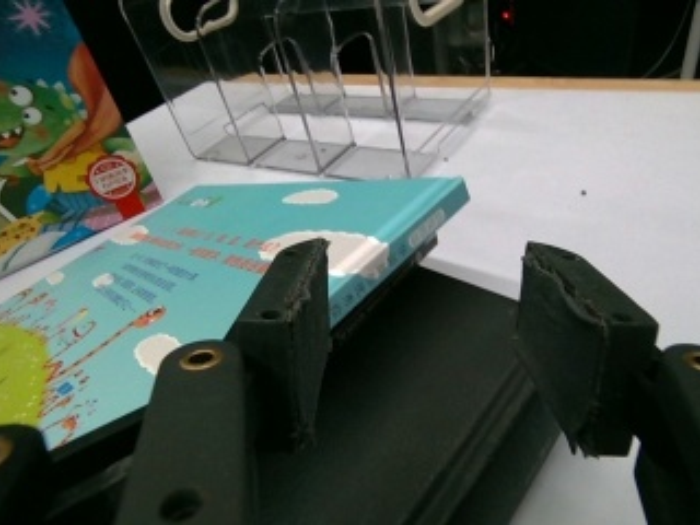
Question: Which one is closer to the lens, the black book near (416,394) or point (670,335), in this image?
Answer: black book near (416,394)

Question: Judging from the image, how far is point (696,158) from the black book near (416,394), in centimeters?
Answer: 25.0

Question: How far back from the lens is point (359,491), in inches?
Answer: 5.3

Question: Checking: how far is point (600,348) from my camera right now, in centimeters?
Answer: 6.9

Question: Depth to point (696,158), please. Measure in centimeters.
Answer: 27.4

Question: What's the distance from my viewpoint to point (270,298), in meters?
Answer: 0.078

